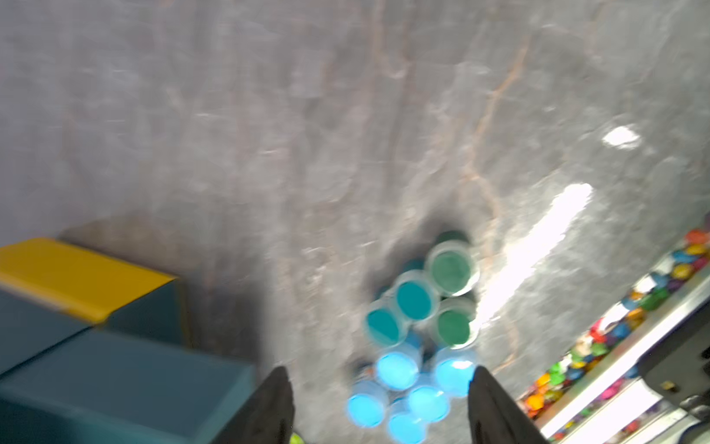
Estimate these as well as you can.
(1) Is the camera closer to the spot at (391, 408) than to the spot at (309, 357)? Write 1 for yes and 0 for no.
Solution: 1
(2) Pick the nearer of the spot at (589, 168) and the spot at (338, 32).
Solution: the spot at (589, 168)
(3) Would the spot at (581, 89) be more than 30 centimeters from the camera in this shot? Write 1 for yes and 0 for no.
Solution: 0
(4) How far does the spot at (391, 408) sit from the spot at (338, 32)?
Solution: 28.0 centimeters
